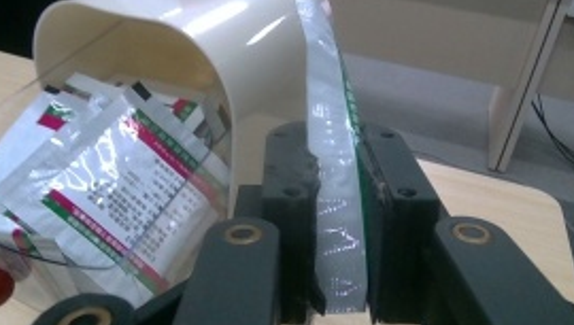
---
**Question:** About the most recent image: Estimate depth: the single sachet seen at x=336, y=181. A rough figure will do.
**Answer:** 0.09 metres, roughly.

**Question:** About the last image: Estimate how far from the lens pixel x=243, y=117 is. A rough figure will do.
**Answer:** 0.22 metres or so.

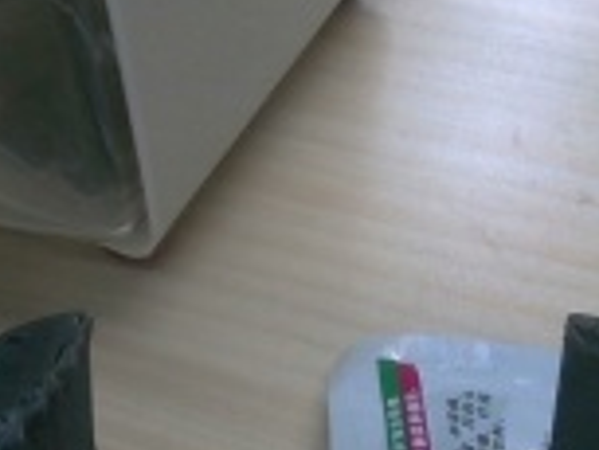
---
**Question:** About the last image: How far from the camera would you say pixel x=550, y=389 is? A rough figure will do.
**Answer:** Approximately 0.16 metres.

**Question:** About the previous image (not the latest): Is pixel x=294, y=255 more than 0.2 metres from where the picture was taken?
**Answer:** No

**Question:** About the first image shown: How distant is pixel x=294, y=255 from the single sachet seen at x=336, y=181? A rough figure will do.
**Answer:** They're about 0.02 metres apart.

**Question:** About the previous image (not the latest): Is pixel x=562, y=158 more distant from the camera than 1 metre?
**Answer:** Yes

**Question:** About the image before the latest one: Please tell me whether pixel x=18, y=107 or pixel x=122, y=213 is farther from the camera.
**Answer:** Pixel x=18, y=107, it's more distant.

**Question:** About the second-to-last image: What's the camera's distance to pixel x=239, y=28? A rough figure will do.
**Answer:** 0.23 metres or so.

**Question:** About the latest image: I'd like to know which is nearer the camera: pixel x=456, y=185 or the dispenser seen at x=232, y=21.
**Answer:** That's the dispenser seen at x=232, y=21.

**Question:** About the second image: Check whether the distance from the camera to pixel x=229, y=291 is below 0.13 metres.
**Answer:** No

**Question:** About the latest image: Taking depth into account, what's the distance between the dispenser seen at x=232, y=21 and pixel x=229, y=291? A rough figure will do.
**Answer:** Somewhere around 0.06 metres.

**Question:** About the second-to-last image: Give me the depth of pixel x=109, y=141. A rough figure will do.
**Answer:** That's 0.20 metres.

